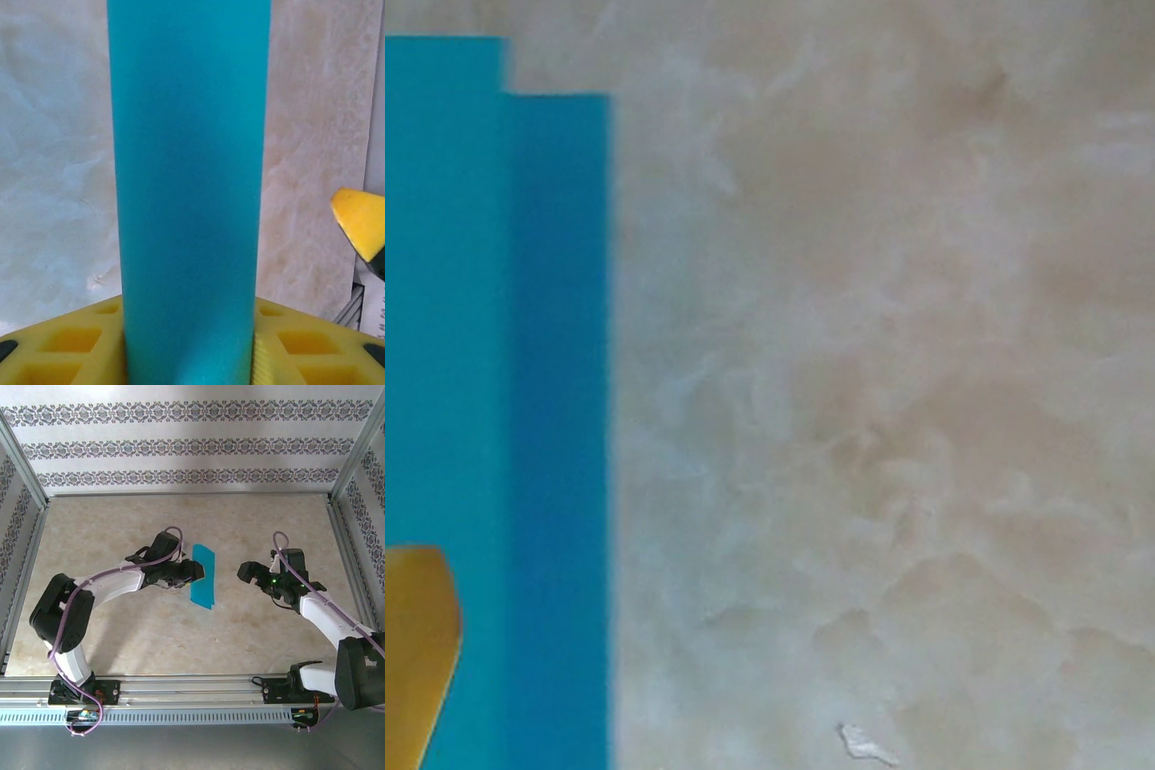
* **TCP aim correction toward the tiny white scrap near [868, 741]:** left 0 centimetres / down 12 centimetres
* **the tiny white scrap near [868, 741] forward offset from the gripper tips along the approach axis:** 7 centimetres
